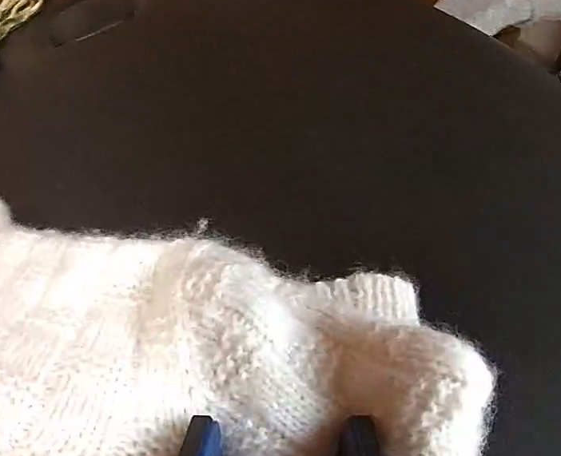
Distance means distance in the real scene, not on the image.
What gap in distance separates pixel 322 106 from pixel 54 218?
0.17 m

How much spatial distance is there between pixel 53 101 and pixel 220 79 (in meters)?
0.15

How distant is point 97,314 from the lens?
140mm

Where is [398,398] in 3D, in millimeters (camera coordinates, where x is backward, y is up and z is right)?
(-105, -38, 27)

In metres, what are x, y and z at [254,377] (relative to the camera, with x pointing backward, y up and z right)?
(-0.117, -0.037, -0.006)

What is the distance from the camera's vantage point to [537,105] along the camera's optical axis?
0.902 feet

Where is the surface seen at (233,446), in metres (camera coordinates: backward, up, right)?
(-0.109, -0.052, -0.011)

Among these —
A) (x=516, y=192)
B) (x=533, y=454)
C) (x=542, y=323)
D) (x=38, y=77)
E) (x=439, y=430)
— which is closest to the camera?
(x=439, y=430)

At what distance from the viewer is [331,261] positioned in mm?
211

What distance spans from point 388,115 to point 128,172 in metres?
0.16

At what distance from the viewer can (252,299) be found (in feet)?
0.42

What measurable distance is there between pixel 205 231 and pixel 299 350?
126 millimetres

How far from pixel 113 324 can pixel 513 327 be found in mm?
147

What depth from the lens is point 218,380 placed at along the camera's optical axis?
118 millimetres

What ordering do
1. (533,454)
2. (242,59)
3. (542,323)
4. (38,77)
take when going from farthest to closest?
1. (38,77)
2. (242,59)
3. (542,323)
4. (533,454)

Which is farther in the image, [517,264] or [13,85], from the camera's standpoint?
[13,85]

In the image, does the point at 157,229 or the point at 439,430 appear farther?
the point at 157,229

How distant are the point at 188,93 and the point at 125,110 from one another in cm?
4.7

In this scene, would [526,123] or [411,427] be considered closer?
[411,427]

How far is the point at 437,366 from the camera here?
4.19 inches

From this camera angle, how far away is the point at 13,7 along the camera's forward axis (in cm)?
55.7

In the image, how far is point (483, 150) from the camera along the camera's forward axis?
0.823 ft

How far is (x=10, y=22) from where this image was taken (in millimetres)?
554
